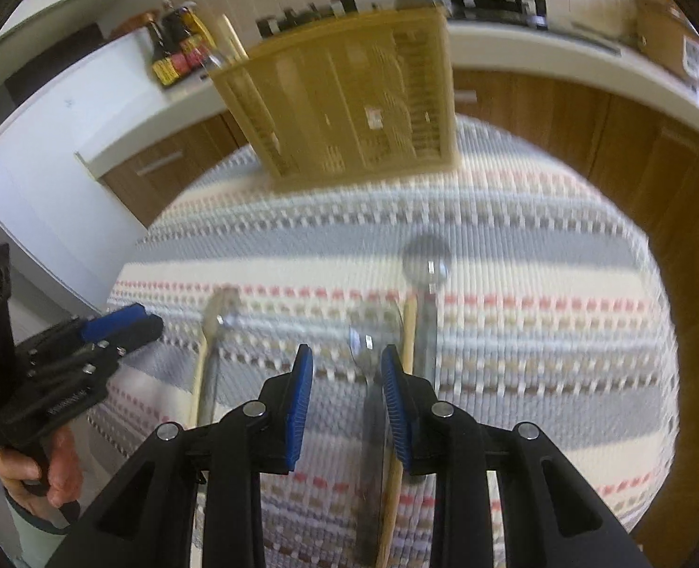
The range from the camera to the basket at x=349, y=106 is nineteen centimetres.
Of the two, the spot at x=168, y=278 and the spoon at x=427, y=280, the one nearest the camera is the spoon at x=427, y=280.
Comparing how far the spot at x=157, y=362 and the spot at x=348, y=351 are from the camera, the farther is the spot at x=157, y=362.
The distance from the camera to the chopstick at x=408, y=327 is seventeen centimetres.
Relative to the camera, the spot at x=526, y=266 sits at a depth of seventeen centimetres.
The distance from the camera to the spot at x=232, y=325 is twenty-one centimetres.
